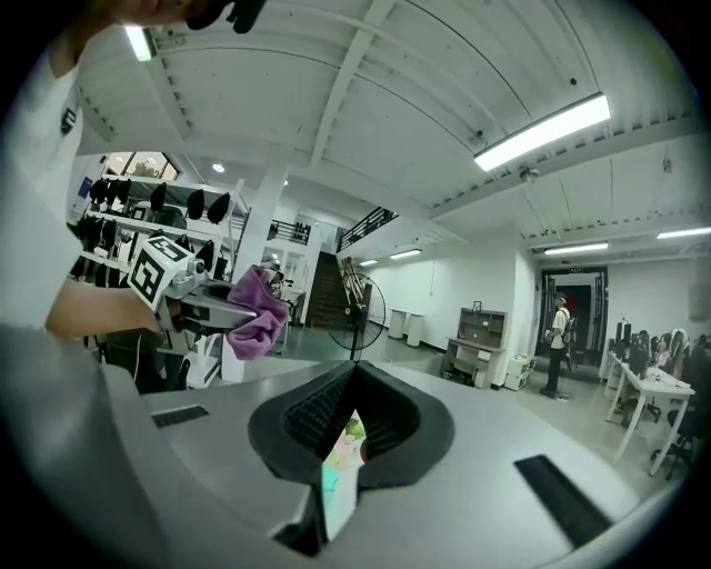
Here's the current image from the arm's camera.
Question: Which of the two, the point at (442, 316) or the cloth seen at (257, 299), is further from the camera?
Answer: The farther one is the point at (442, 316).

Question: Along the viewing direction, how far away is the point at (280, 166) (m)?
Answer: Estimated at 1.8 m.

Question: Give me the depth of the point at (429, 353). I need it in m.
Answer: About 3.1 m.

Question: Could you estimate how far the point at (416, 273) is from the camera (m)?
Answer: Close to 4.6 m.

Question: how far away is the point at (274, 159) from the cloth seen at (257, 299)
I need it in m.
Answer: About 2.4 m apart.

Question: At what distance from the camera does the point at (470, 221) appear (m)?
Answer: It's about 2.7 m away.

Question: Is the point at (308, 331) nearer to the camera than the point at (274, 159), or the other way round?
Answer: The point at (274, 159), I think.

